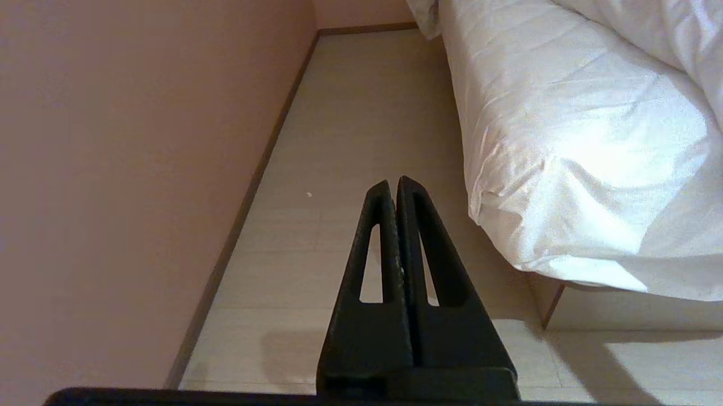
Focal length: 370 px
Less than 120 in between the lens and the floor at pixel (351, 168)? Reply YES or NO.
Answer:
YES
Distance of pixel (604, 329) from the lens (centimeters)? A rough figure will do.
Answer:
about 83 cm
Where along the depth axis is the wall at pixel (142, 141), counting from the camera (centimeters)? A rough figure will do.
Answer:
about 73 cm
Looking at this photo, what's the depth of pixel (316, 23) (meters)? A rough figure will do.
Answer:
about 2.15 m
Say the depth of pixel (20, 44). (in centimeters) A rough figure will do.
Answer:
about 50 cm
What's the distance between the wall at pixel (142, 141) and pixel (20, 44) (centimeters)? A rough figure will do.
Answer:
about 25 cm
